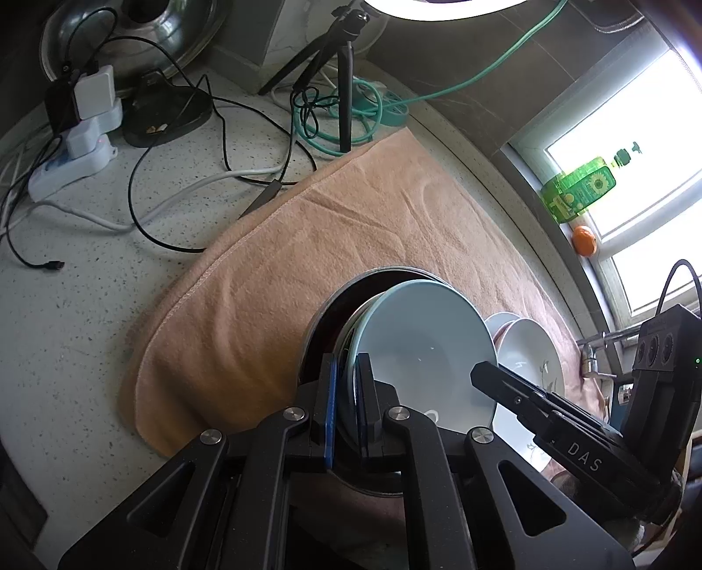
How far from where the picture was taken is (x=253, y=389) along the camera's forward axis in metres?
0.177

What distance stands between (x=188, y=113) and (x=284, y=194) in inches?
7.97

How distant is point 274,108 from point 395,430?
1.389 ft

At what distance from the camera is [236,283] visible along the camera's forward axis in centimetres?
19.4

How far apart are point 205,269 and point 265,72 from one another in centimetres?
33.7

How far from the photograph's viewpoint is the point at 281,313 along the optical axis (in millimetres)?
203

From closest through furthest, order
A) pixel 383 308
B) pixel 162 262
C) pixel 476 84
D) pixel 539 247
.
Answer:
pixel 383 308
pixel 162 262
pixel 476 84
pixel 539 247

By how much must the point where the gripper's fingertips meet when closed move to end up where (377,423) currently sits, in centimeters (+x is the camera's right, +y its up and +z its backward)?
(1.0, -0.5, 5.6)

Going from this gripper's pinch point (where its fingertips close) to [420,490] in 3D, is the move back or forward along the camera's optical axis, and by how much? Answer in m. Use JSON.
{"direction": "back", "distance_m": 0.083}

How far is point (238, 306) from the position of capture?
0.190 m

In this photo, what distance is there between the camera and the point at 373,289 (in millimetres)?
152

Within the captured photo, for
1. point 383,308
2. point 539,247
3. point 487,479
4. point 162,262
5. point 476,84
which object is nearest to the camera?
point 487,479

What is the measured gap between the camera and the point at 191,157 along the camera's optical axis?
9.66 inches

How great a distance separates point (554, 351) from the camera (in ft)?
0.868

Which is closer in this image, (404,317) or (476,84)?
(404,317)

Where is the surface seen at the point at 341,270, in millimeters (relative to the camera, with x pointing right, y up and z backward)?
(-4, 19, -237)

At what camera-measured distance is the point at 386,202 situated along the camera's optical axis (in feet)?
0.936

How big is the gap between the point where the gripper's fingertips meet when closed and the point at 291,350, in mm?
80

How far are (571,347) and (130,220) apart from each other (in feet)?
2.367

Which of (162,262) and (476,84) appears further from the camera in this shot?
(476,84)

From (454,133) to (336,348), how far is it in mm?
537

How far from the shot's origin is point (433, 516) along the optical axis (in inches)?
1.54

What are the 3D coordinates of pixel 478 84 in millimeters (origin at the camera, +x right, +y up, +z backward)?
(255, 401, -361)

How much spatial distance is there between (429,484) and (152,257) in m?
0.257

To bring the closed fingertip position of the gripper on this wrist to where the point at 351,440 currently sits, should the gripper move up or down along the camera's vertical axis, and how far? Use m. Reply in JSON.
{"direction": "down", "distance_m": 0.033}

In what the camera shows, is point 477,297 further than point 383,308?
Yes

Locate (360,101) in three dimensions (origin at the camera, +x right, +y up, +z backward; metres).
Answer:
(0.024, 0.332, -0.386)
